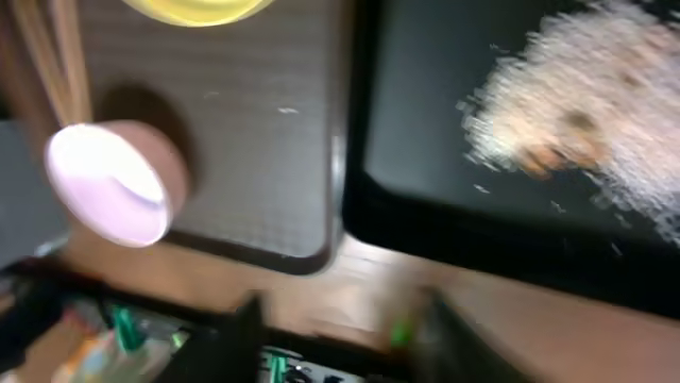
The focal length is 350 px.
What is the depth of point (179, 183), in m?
0.314
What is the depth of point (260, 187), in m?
0.310
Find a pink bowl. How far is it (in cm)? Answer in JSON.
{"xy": [117, 166], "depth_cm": 34.2}
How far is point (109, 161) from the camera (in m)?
0.336
